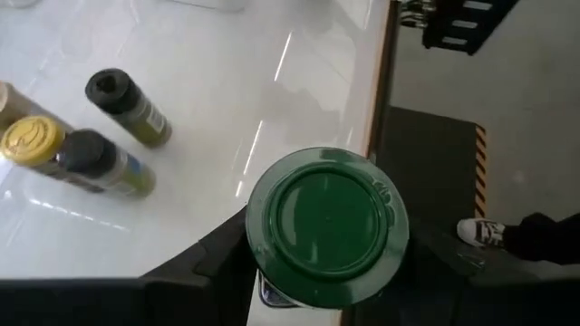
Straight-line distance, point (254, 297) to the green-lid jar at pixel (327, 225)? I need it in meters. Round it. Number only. 0.28
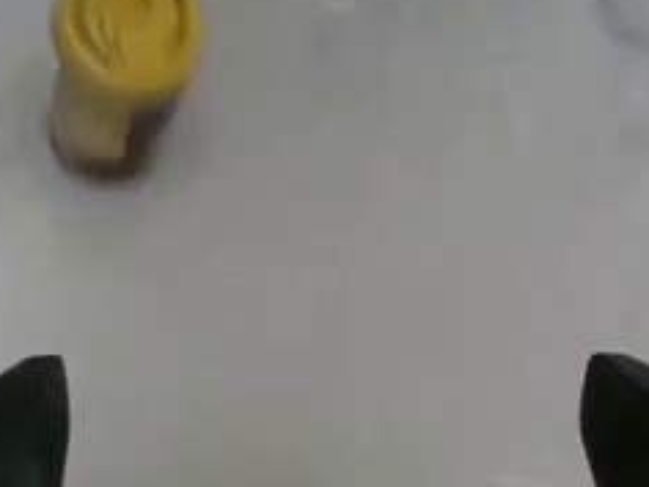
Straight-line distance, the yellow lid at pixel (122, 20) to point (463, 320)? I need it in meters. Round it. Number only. 0.21
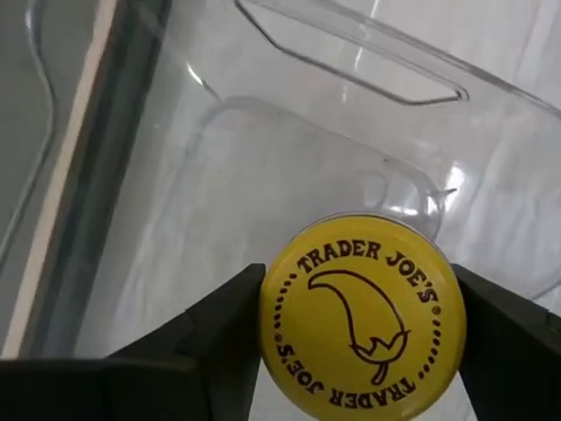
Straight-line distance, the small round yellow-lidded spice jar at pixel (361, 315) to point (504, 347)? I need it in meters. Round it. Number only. 0.03
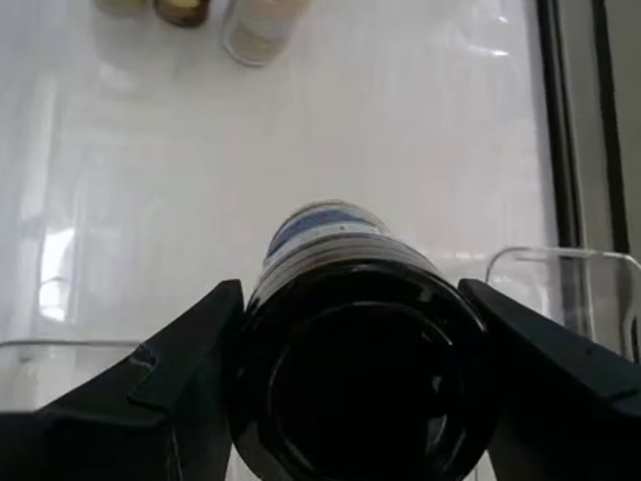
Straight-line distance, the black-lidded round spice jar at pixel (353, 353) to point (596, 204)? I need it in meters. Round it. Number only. 1.74
